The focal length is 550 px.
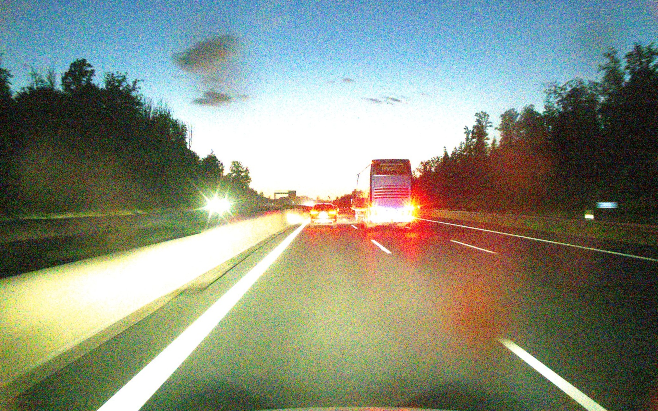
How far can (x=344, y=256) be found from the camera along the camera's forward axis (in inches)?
656

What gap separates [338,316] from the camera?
764 centimetres

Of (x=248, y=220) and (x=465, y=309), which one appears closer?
(x=465, y=309)

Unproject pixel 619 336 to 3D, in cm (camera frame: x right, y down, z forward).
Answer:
(341, 153, 663)

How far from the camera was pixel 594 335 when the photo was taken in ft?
21.6

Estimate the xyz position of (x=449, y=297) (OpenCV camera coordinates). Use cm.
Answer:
(194, 153, 933)

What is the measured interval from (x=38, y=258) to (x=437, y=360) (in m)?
5.86

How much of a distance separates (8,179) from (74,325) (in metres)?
52.4

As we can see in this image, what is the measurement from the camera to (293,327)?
6.97 metres

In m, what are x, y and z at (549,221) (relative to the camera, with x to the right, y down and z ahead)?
(12.80, 1.10, 32.90)

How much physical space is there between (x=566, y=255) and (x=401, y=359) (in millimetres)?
12785

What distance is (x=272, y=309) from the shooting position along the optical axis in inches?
321

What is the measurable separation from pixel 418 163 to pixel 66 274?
26359 millimetres

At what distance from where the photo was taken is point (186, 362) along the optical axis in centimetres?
540

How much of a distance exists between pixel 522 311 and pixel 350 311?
2553 mm

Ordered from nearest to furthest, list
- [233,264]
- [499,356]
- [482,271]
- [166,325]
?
[499,356]
[166,325]
[482,271]
[233,264]

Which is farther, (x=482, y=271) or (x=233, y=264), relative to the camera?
(x=233, y=264)

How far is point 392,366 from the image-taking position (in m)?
5.38

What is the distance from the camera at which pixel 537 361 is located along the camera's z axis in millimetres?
5520

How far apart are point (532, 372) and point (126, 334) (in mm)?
4440

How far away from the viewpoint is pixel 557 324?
7.29 metres

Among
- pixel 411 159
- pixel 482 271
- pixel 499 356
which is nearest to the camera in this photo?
pixel 499 356

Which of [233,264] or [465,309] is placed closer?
[465,309]
